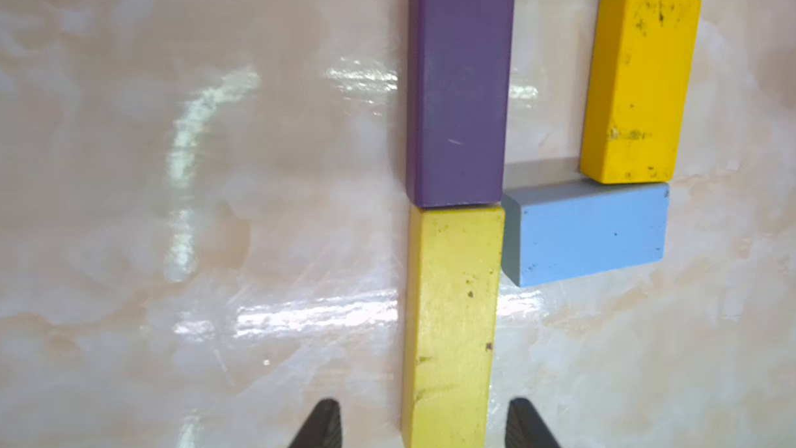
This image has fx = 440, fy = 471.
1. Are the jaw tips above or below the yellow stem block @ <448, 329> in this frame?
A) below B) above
A
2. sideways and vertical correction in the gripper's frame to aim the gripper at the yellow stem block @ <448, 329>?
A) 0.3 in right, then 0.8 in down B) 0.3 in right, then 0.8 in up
A
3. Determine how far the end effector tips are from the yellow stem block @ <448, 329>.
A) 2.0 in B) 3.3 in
A
